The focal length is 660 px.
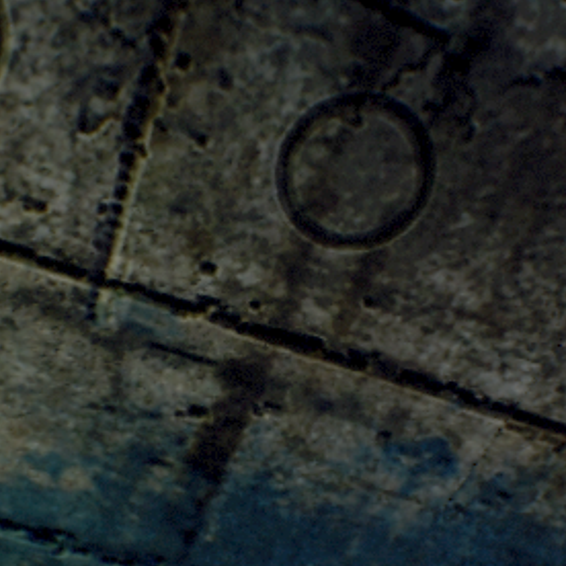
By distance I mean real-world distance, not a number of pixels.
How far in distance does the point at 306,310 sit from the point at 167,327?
0.41 feet

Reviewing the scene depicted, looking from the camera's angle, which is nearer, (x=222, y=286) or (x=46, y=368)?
(x=222, y=286)

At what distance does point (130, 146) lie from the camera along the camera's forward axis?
0.51m

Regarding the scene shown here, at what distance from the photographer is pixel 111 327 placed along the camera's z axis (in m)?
0.58

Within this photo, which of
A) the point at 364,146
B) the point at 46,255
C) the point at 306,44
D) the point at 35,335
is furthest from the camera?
the point at 35,335

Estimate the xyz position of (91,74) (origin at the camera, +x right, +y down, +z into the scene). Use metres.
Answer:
(-0.14, -0.15, 0.49)

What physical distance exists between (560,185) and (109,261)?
0.36 metres

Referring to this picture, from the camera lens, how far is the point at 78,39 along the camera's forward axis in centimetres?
48

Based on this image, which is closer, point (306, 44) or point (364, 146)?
point (306, 44)

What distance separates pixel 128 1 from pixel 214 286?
8.8 inches

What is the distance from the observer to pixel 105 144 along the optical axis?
1.67 ft

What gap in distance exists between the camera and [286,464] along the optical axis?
647mm

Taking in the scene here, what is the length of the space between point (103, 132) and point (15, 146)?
0.23 feet

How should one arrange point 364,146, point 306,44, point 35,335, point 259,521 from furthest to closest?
1. point 259,521
2. point 35,335
3. point 364,146
4. point 306,44

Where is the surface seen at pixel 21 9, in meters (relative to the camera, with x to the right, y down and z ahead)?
(-0.18, -0.19, 0.47)

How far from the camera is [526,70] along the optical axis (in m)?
0.48

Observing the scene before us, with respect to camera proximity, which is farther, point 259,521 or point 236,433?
point 259,521

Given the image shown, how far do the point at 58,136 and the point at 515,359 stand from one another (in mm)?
426

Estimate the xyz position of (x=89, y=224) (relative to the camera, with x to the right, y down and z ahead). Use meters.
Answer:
(-0.16, -0.04, 0.54)

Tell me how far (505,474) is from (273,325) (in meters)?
0.29

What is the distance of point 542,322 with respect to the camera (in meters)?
0.57

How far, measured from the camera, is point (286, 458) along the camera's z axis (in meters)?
0.64

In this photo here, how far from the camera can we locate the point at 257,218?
0.53 meters
